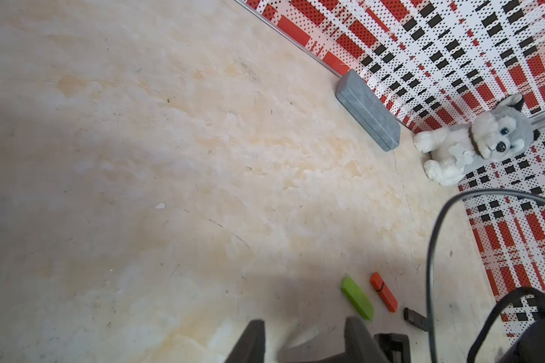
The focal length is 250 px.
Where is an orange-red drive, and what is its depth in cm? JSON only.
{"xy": [375, 280], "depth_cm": 35.2}
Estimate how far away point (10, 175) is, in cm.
16.3
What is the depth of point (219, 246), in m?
0.234
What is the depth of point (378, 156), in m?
0.503
